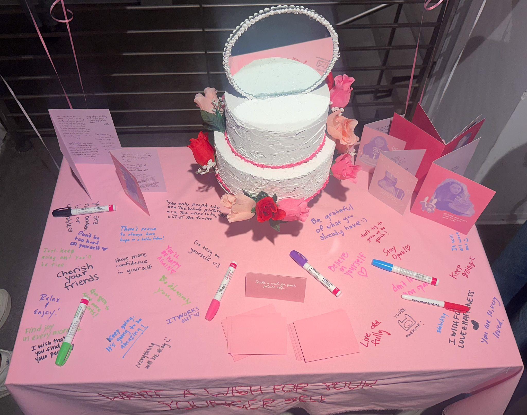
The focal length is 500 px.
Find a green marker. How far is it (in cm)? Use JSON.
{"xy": [71, 334], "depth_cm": 87.7}
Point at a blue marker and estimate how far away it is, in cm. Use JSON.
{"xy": [404, 272], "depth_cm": 96.2}
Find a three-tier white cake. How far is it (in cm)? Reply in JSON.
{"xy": [275, 135], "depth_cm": 84.3}
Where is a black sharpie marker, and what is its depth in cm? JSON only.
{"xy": [82, 210], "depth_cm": 103.1}
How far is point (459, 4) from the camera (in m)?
1.336
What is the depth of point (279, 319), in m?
0.909
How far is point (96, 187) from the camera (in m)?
1.076
